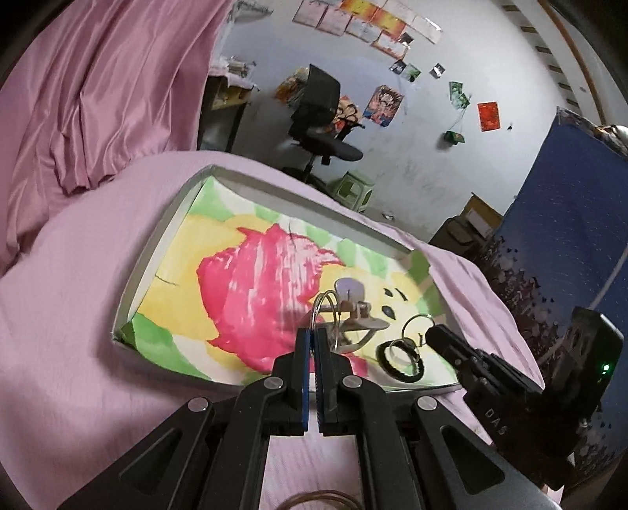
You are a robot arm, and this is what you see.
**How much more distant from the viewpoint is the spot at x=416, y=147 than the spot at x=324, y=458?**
1767 millimeters

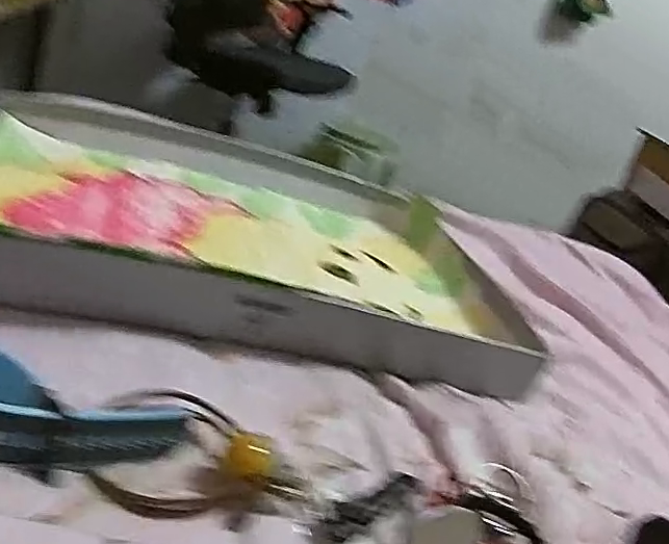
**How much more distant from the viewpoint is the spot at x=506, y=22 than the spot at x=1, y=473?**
2160 millimeters

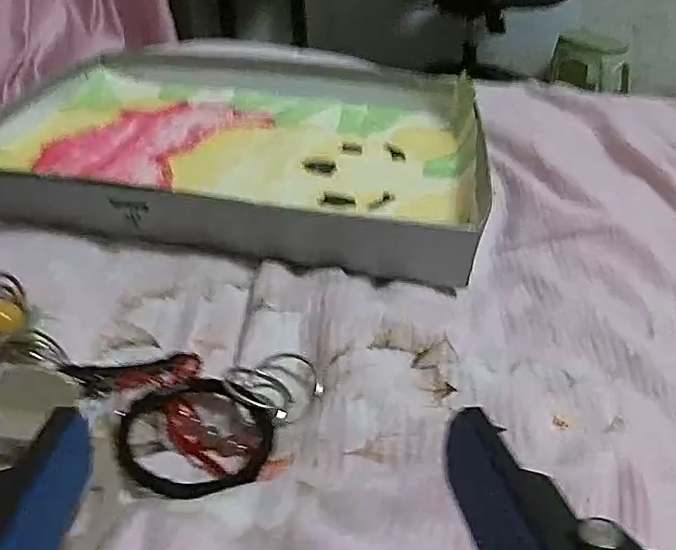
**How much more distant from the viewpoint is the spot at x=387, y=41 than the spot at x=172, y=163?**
1738 millimeters

